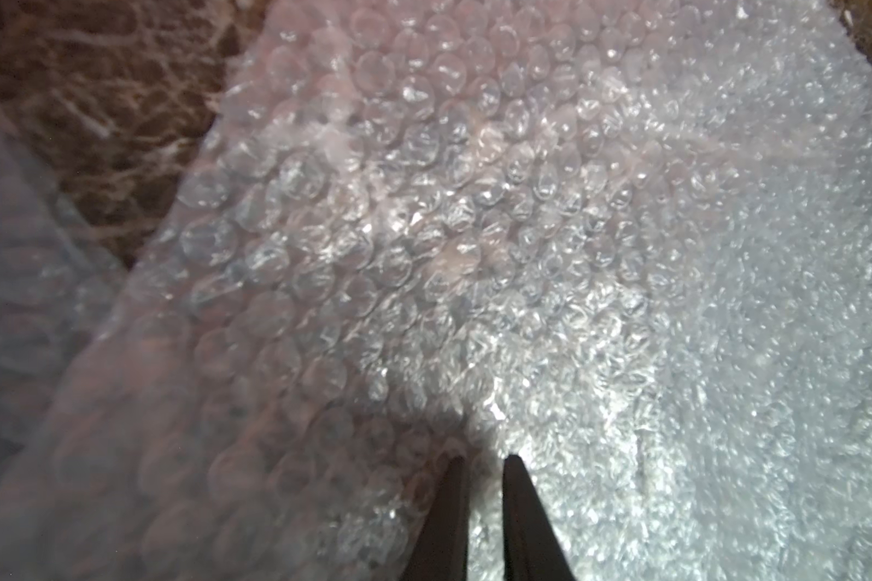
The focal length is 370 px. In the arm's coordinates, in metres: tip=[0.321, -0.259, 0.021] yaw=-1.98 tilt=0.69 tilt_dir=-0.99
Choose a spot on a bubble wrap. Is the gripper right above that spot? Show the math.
Bubble wrap: pixel (570, 216)
Spot straight below the gripper: (477, 468)
Error right in the image ≈ 0.031 m
Error up in the image ≈ 0.067 m
Image right, in the arm's axes = (cos(yaw), sin(yaw)) = (cos(-1.98), sin(-1.98)) = (-0.398, -0.917)
Image up, in the arm's axes = (-sin(yaw), cos(yaw)) = (0.917, -0.398)
Move = error right * image right + error up * image up = 0.031 * (-0.398, -0.917) + 0.067 * (0.917, -0.398) = (0.049, -0.055) m
New position = tip + move = (0.321, -0.259) + (0.049, -0.055) = (0.370, -0.314) m
Length of the move = sqrt(0.049^2 + (-0.055)^2) = 0.074 m
Lined up (within 0.02 m)? 0.074 >= 0.02, so no
